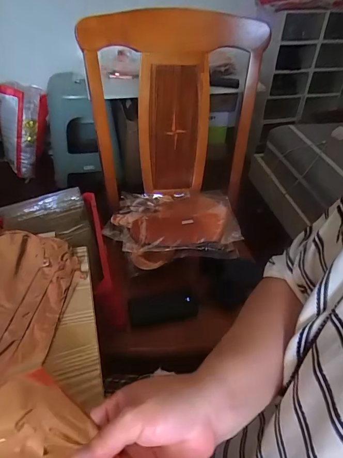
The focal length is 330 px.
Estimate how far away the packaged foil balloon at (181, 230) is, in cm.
89.3
